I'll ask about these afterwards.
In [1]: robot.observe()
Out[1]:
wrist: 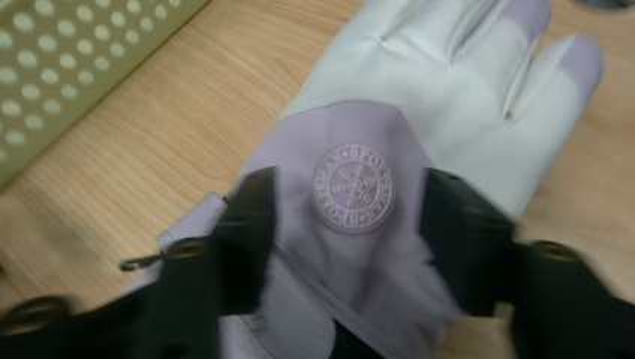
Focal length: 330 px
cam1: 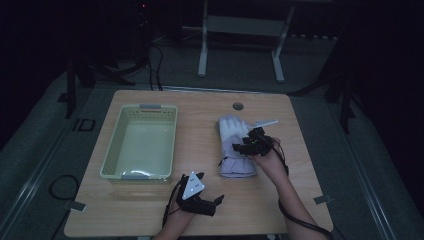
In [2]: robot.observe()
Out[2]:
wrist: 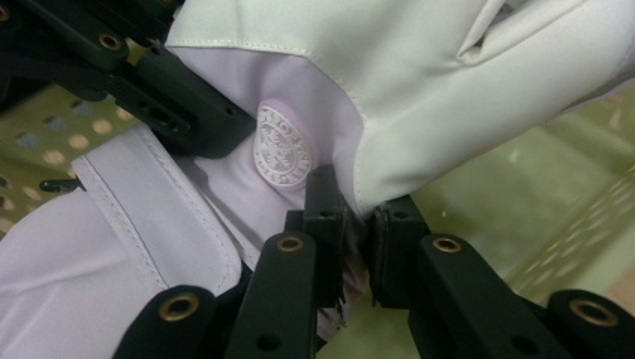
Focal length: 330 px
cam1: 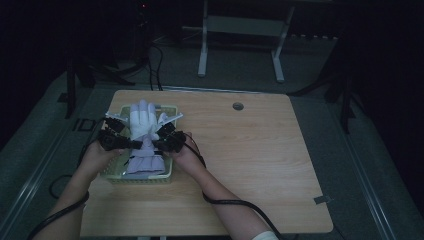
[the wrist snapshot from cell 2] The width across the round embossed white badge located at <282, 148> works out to 0.8 inches.
